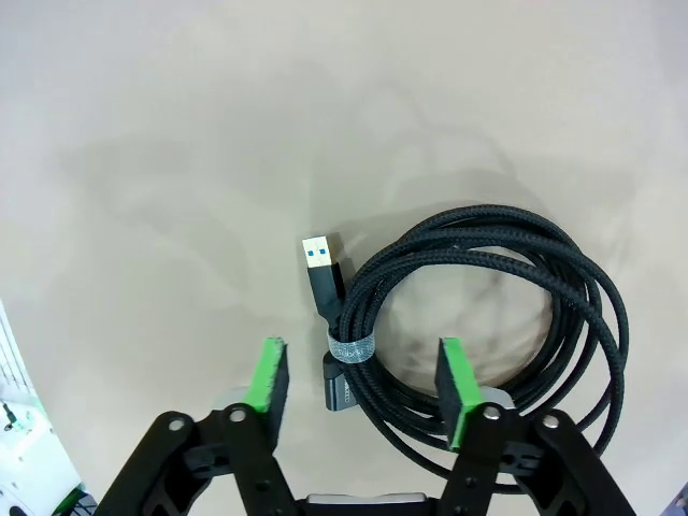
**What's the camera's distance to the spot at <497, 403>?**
around 10.4 cm

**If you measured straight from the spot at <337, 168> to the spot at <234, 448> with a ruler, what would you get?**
around 11.1 cm

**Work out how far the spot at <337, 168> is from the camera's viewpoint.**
around 15.4 cm

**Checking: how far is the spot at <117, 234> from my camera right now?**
around 17.3 cm

